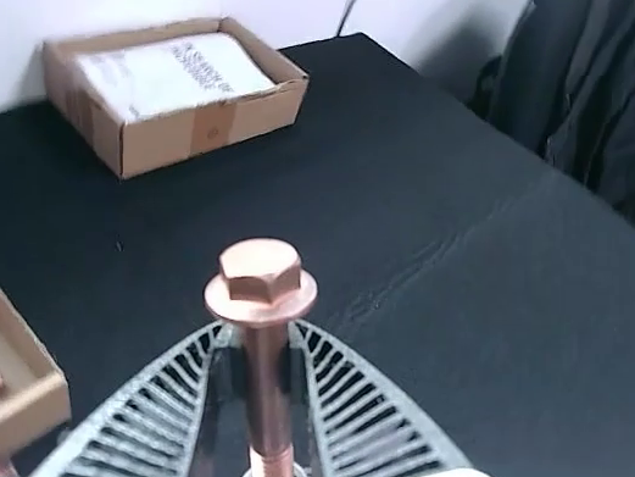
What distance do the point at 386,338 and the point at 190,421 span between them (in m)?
0.29

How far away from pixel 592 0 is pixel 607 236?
0.40 m

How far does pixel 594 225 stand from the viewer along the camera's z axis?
505mm

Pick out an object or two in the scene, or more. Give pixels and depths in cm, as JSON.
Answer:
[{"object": "bolt", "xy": [265, 386], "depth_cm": 12.1}]

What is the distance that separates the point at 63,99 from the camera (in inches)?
18.27

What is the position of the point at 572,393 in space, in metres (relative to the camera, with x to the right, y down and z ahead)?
(0.172, 0.105, 0.371)

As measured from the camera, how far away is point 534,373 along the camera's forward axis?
37.4cm

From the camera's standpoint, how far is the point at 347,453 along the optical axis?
0.09m

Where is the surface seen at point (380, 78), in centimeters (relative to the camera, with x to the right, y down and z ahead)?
(6.9, -17.2, 60.0)

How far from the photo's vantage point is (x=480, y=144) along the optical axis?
1.824 ft

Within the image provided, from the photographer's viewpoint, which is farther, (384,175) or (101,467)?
(384,175)

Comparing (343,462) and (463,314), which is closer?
(343,462)

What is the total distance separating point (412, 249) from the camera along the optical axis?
0.43 m

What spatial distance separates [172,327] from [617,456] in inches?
11.58

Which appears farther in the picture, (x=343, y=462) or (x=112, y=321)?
(x=112, y=321)

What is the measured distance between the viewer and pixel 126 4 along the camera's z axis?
1.607ft

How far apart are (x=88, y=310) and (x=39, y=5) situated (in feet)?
0.84

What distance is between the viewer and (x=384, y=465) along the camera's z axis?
0.09m
